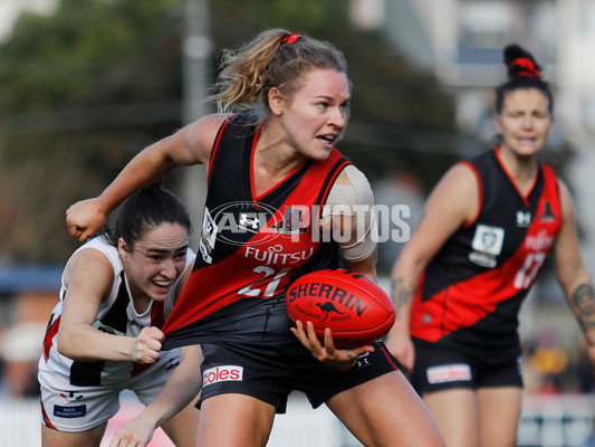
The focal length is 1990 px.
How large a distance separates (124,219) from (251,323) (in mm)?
1108

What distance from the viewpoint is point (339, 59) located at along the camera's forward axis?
27.9ft

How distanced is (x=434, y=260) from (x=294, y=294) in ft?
9.62

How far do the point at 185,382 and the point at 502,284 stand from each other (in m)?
2.44

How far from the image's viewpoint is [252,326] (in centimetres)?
871

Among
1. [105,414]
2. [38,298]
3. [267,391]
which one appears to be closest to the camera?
[267,391]

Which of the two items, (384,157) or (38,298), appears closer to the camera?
(38,298)

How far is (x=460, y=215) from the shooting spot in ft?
34.8

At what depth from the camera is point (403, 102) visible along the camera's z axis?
6164 cm

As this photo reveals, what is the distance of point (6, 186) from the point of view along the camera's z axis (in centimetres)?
6055

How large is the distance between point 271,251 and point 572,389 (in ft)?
77.7

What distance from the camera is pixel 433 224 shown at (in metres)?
10.6

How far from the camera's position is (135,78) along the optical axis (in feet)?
194

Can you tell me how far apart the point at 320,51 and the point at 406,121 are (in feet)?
173

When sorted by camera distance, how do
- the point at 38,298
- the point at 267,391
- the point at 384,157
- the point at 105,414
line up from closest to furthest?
the point at 267,391
the point at 105,414
the point at 38,298
the point at 384,157

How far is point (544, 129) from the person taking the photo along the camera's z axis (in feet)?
36.0

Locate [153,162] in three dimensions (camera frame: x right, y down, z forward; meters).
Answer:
(-0.67, -0.28, 9.25)

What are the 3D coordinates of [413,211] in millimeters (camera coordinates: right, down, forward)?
(2980, -301, 51140)

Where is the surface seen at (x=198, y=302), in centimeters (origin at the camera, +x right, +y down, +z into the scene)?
(-44, 35, 891)

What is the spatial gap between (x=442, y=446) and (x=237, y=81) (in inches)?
70.7

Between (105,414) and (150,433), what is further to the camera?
(105,414)

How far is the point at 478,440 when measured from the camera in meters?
10.3

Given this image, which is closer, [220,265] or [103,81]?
[220,265]
